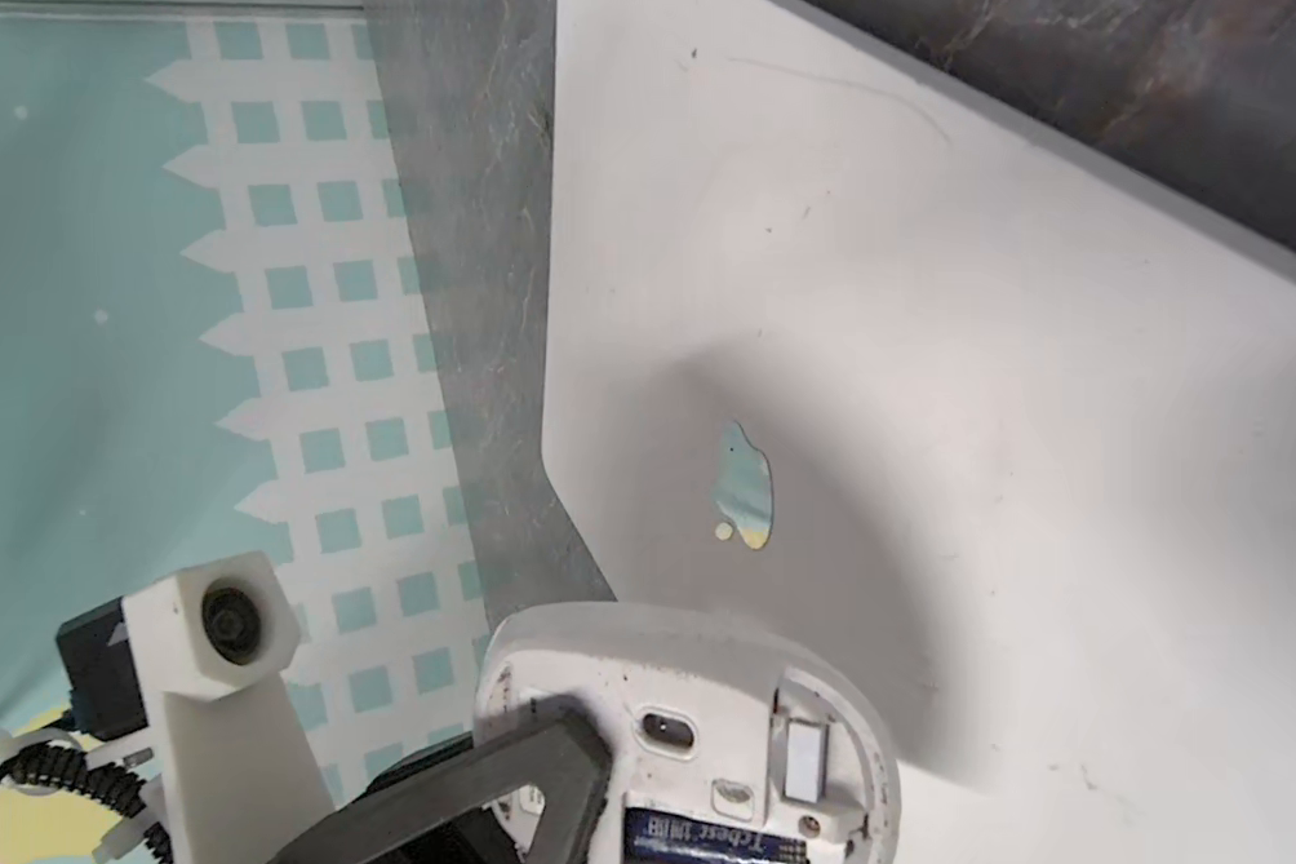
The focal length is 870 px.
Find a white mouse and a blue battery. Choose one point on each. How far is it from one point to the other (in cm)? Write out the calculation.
White mouse: at (551, 683), depth ~ 19.0 cm
Blue battery: at (713, 845), depth ~ 18.0 cm
Gap in the image plane ~ 4.6 cm
Depth gap = 19.0 - 18.0 = 1.0 cm
Straight-line distance = sqrt(gap in the image plane**2 + depth gap**2) = sqrt(4.6**2 + 1.0**2) = 4.7 cm
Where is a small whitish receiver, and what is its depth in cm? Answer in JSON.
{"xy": [803, 754], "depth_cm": 16.6}
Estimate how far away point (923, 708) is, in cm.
19.3
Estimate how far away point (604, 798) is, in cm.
18.7
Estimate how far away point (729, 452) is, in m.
0.247
